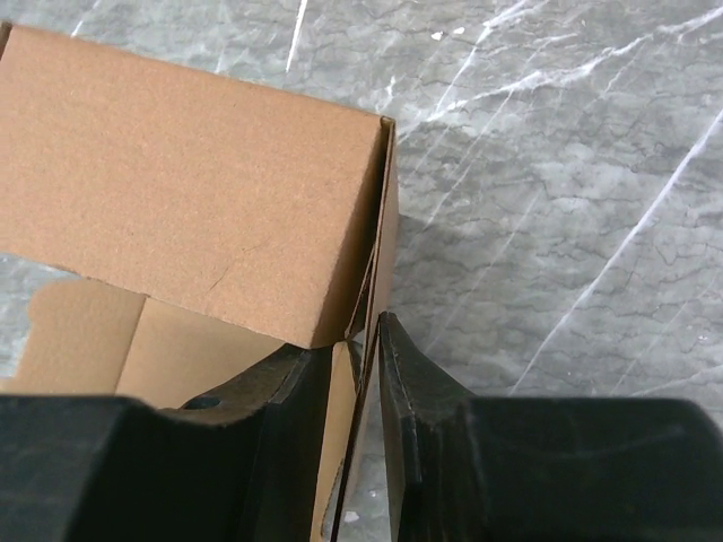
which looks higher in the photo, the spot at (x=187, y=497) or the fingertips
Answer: In the photo, the fingertips appear higher than the spot at (x=187, y=497).
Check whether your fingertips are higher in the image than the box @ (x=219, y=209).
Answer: No.
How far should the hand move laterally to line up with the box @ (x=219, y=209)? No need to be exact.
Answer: The arm's lateral step to align the jaws with the box is 3 cm left.
